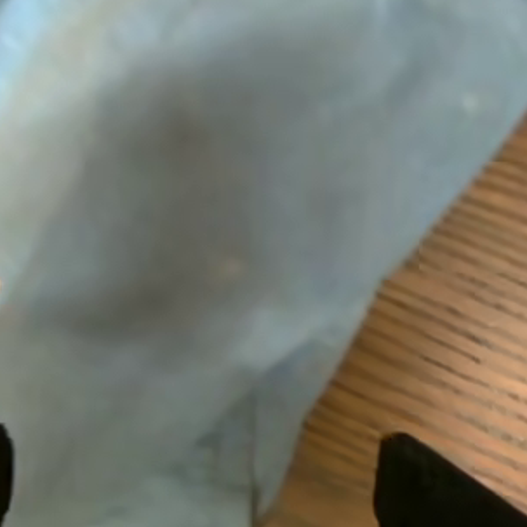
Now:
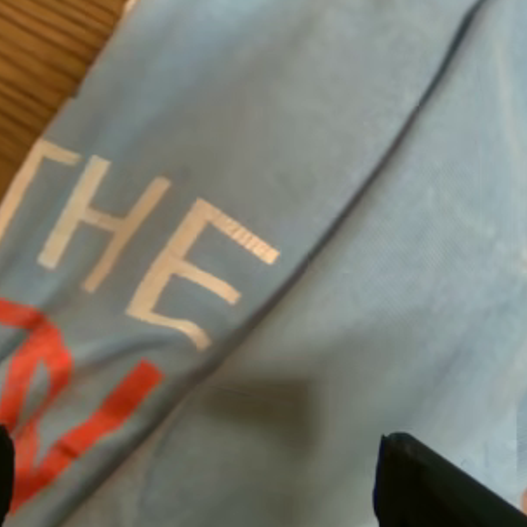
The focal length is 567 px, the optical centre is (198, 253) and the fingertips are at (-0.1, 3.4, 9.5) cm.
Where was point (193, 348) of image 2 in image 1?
out of view
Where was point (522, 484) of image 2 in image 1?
[263, 474]
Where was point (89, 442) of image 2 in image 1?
out of view
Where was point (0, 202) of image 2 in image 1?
out of view
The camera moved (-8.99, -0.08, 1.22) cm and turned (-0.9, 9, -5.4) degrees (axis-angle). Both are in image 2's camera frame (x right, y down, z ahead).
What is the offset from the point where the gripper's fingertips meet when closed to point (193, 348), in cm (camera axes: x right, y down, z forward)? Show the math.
In image 1: out of view, so can't triangulate
Depth by eye ≈ 14.2 cm
Right of the camera = (x - centre x) × depth / focal length = (193 - 198) × 14.2 / 567 = -0.1 cm
Down from the camera = (y - centre y) × depth / focal length = (348 - 253) × 14.2 / 567 = 2.4 cm
From the fingertips = (right, down, depth) - fingertips = (-0.1, 2.4, 14.2) - (-0.1, 3.4, 9.5) = (0.0, -1.0, 4.7) cm
Between the fingers? no
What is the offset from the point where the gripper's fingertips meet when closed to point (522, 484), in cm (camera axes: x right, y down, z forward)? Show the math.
In image 1: (263, 474)
Lens distortion: small
Without the rotation = (263, 474) rotated by (0.9, -9, 5.4) degrees = (153, 464)
Parallax in x = 153 - 522 = -369 px
Pixels from centre = 153 - 198 = -45 px
Depth = (focal length × move right - pixels from centre × move ahead) / parallax = (567 × (-8.99) - (-45) × 1.22) / (-369) = (-5097.33 - (-54.9)) / (-369) = -5042.43 / (-369) = 13.7 cm
Right of the camera = (x - centre x) × depth / focal length = (522 - 198) × 13.7 / 567 = 7.8 cm
Down from the camera = (y - centre y) × depth / focal length = (484 - 253) × 13.7 / 567 = 5.6 cm
From the fingertips = (right, down, depth) - fingertips = (7.8, 5.6, 13.7) - (-0.1, 3.4, 9.5) = (7.9, 2.2, 4.2) cm
Between the fingers? no
